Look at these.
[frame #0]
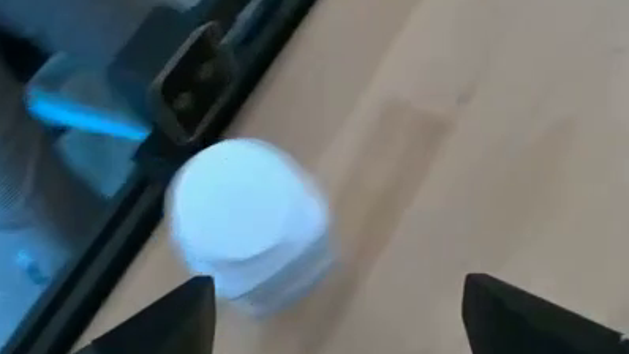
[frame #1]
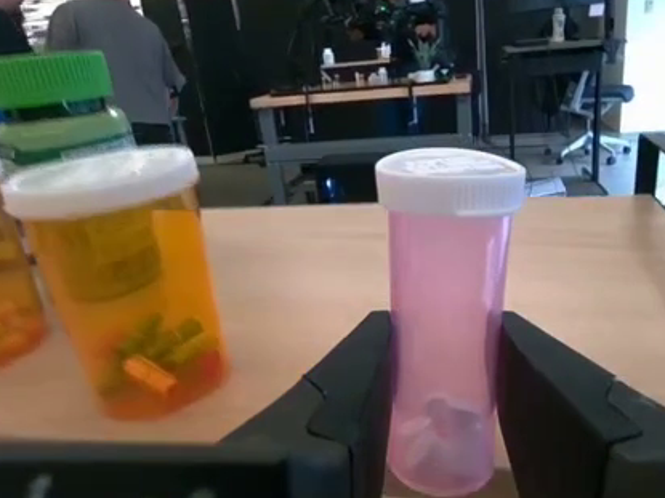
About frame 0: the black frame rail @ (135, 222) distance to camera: 245 millimetres
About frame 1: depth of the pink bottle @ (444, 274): 93 millimetres
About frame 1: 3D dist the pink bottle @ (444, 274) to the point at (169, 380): 90 millimetres
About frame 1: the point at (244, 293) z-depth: 218 millimetres
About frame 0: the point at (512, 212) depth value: 228 millimetres
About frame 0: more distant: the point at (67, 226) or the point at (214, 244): the point at (67, 226)
